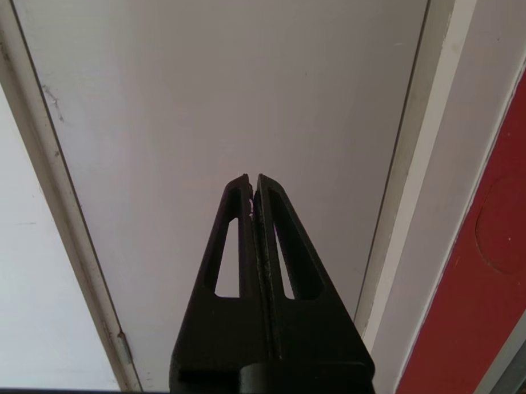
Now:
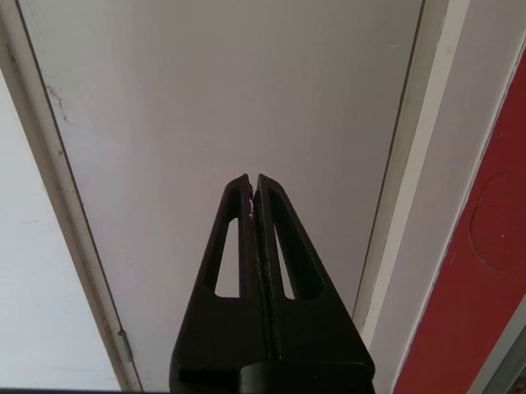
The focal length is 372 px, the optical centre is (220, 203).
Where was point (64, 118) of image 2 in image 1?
[61, 118]
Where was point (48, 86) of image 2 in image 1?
[44, 86]
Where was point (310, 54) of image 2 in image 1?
[312, 52]
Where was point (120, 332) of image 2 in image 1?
[120, 334]
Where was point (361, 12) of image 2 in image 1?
[364, 9]
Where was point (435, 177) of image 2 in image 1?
[440, 178]
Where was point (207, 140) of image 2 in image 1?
[206, 140]
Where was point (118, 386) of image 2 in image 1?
[118, 387]
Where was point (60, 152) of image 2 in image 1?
[56, 153]
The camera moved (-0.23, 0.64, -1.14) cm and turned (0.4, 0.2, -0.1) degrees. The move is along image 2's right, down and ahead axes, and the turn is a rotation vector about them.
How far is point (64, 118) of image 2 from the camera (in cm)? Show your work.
Match in image 1: (61, 118)
Lens distortion: small
With the camera's turn undone = (61, 118) rotated by (-0.4, -0.2, 0.1) degrees = (60, 120)
Disparity in x = 60 - 64 = -4 px, too small to triangulate
Depth ≈ 52.9 cm
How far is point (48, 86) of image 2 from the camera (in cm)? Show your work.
Match in image 1: (44, 86)
Lens distortion: small
With the camera's turn undone = (44, 86) rotated by (-0.4, -0.2, 0.1) degrees = (43, 88)
Disparity in x = 43 - 48 = -5 px, too small to triangulate
Depth ≈ 50.3 cm
